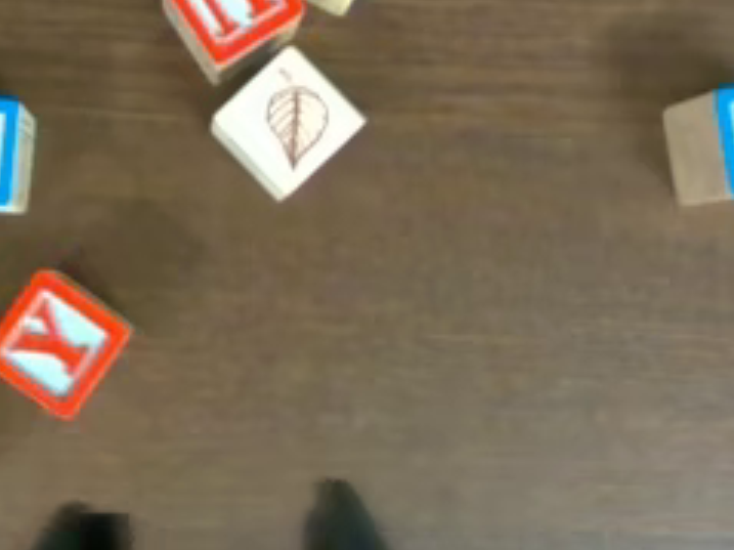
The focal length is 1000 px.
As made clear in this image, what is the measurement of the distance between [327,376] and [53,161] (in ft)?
0.346

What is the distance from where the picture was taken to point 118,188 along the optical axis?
296mm

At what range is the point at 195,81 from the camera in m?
0.300

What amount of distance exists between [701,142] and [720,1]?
0.055 m

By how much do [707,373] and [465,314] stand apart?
2.95 inches

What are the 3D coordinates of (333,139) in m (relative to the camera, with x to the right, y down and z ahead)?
(-0.010, -0.037, 0.275)

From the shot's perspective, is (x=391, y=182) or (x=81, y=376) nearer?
(x=81, y=376)

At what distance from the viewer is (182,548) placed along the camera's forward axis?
0.979 feet

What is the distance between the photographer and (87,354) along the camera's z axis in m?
0.264

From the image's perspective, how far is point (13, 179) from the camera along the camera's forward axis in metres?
0.261

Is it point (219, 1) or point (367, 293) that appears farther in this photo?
point (367, 293)

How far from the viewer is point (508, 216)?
1.037ft

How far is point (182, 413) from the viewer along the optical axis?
29.9 centimetres

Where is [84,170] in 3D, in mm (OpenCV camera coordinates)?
(-86, -32, 294)

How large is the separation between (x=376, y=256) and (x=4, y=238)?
113 millimetres

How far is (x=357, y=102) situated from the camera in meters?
0.309

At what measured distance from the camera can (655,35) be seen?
324mm

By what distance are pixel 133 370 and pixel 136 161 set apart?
0.063 m

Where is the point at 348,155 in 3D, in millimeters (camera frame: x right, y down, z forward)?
(-7, -37, 308)

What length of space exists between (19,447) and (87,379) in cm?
4.5
